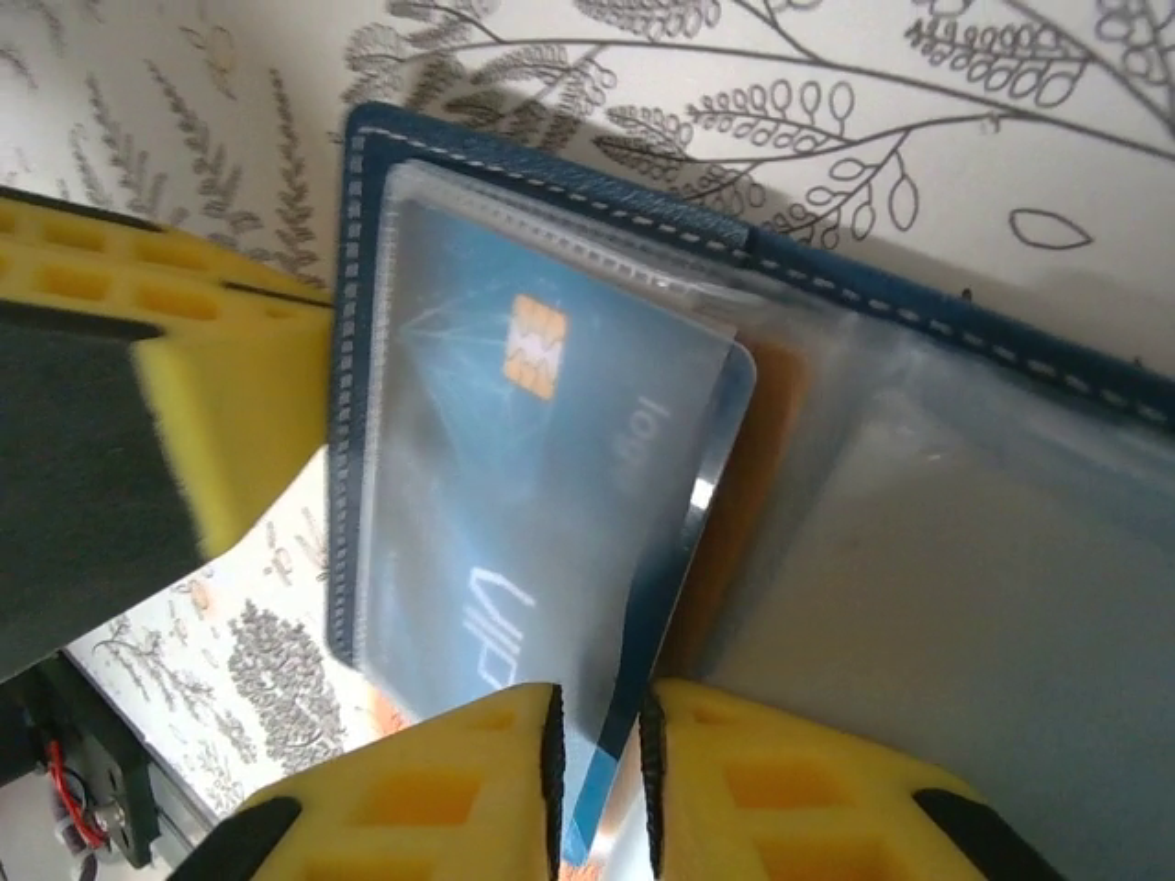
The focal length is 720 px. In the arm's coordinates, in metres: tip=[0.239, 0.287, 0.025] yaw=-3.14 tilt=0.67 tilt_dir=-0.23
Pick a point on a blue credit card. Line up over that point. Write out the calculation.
Blue credit card: at (524, 459)
Where the gripper would land: (602, 713)
Error right in the picture ≈ -0.011 m
Error up in the picture ≈ 0.033 m
Picture right, in the arm's axes = (cos(yaw), sin(yaw)) = (cos(-3.14), sin(-3.14)) = (-1.000, -0.002)
Picture up, in the arm's axes = (-sin(yaw), cos(yaw)) = (0.002, -1.000)
Move = error right × picture right + error up × picture up = -0.011 × (-1.000, -0.002) + 0.033 × (0.002, -1.000) = (0.011, -0.033) m
New position = tip + move = (0.239, 0.287) + (0.011, -0.033) = (0.250, 0.254) m
Length of the move = √(0.011² + (-0.033)²) = 0.035 m
Lined up before the move (within 0.02 m)? 0.035 ≥ 0.02, so no
